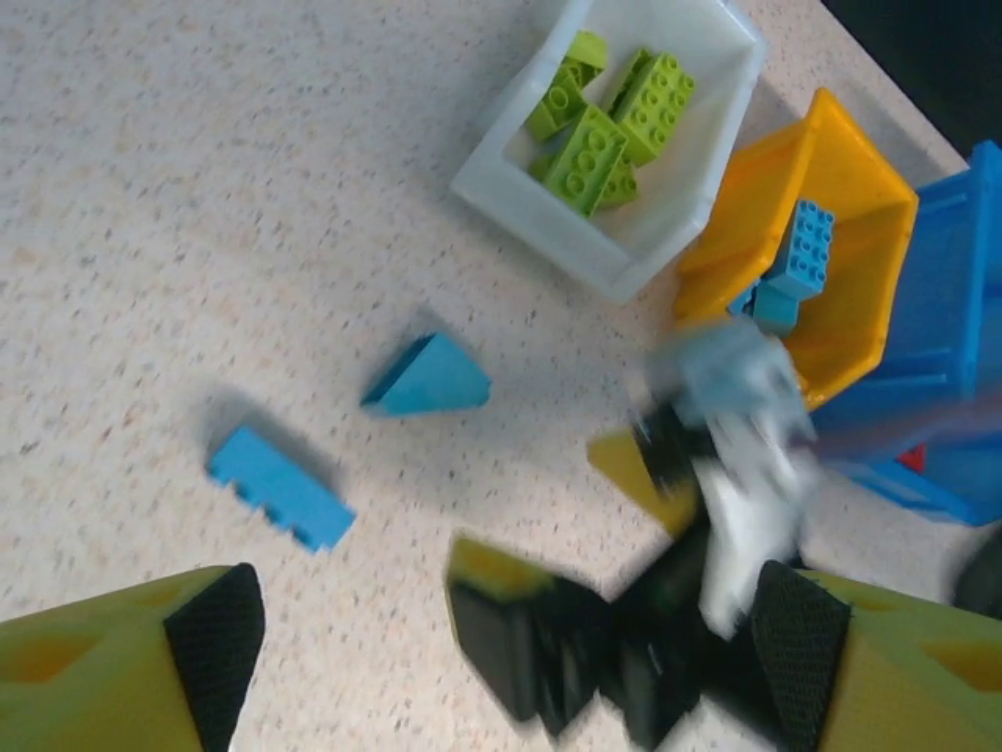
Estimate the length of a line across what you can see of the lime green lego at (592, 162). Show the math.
True size: about 3.2 cm
Opposite edges: (564, 145), (611, 174)
Size in the image = sqrt((611 - 564)^2 + (174 - 145)^2) = 55 px
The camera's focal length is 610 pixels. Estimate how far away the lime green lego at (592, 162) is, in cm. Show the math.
Depth = focal length * true size / size in the image = 610 * 3.2 / 55 = 35.5 cm
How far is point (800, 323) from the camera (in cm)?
45.0
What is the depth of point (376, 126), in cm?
32.3
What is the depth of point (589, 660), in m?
0.18
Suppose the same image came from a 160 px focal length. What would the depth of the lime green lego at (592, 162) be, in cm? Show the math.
Depth = focal length * true size / size in the image = 160 * 3.2 / 55 = 9.3 cm
